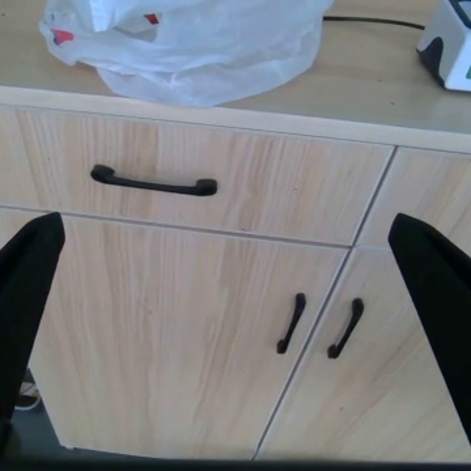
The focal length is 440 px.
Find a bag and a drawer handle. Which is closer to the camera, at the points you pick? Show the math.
Bag: pixel (191, 52), depth: about 35.9 cm
Drawer handle: pixel (203, 189), depth: about 44.4 cm
Compare the depths: 35.9 < 44.4
Closer: bag
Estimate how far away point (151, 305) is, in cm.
60.8
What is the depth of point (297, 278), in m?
0.54
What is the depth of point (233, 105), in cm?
39.4
